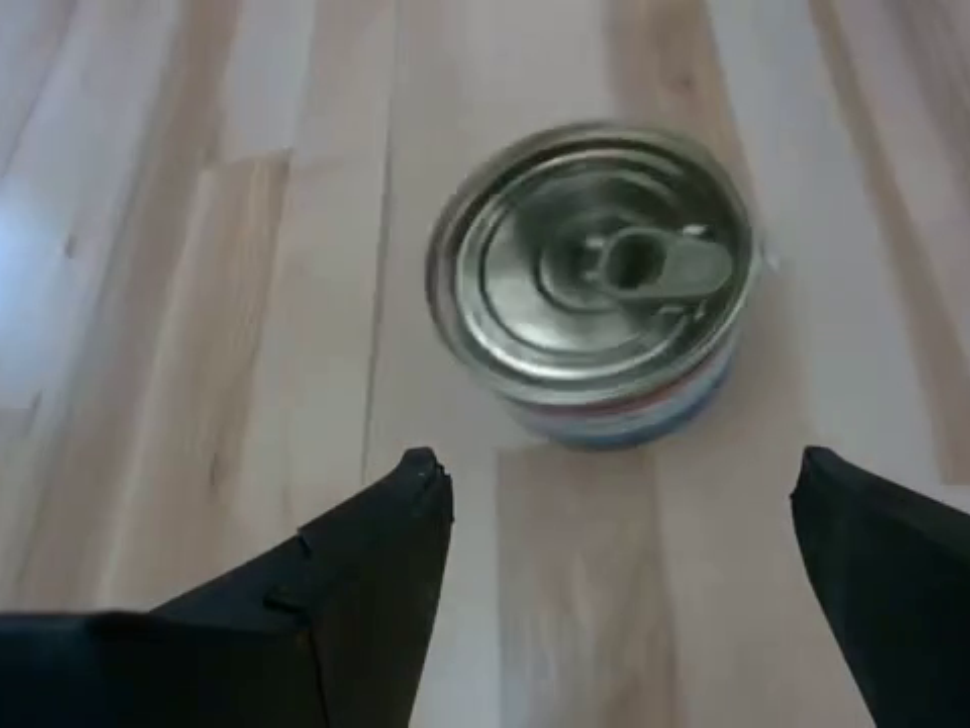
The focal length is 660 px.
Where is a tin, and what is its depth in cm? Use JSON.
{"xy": [595, 274], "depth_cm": 17.0}
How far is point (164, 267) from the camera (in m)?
0.261
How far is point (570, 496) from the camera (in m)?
0.185
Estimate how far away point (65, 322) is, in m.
0.260
